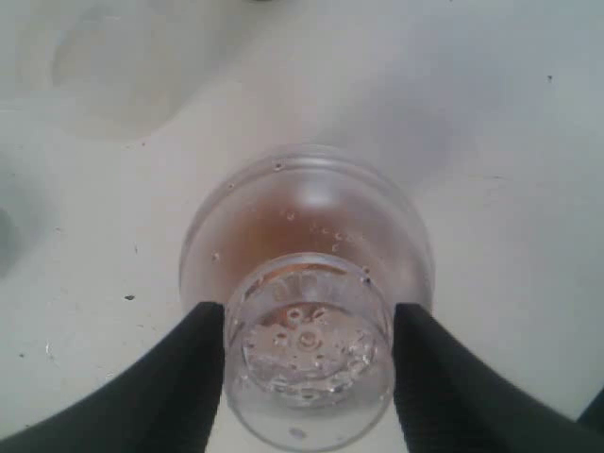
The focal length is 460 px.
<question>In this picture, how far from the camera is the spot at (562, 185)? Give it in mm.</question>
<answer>341</answer>
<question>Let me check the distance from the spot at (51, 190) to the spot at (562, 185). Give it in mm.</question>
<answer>358</answer>
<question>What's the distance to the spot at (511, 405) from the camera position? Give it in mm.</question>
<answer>73</answer>
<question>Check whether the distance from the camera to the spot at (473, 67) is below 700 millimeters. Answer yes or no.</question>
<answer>Yes.</answer>
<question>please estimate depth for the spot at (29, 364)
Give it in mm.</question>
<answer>311</answer>
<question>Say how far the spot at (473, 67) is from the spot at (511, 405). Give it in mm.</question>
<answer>307</answer>
